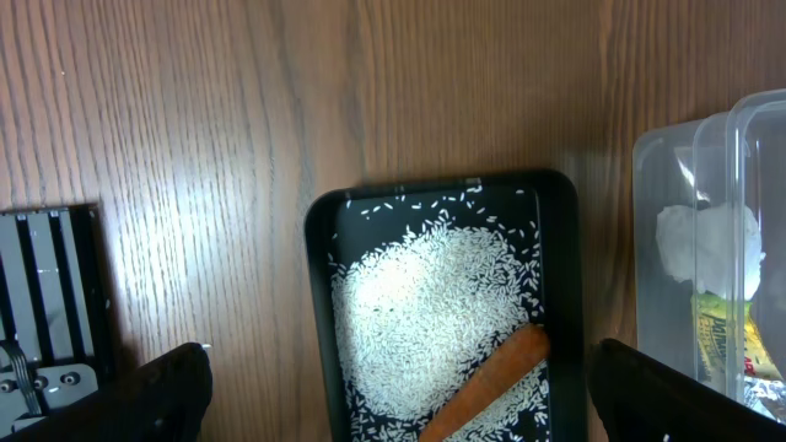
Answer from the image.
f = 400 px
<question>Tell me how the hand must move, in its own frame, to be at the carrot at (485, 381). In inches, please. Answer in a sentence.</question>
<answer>It's 2.7 in to the right, 6.7 in down and 5.8 in forward.</answer>
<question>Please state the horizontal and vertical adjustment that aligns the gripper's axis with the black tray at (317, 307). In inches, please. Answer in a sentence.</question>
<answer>The gripper should go 2.3 in to the left and 4.6 in down.</answer>
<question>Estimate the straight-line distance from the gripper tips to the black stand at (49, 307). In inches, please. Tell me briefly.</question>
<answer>Roughly 11.2 in.</answer>
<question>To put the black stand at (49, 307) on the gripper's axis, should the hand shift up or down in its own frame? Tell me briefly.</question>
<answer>Move the gripper down.</answer>
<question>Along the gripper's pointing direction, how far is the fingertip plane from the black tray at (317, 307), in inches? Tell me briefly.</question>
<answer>6.6 in.</answer>
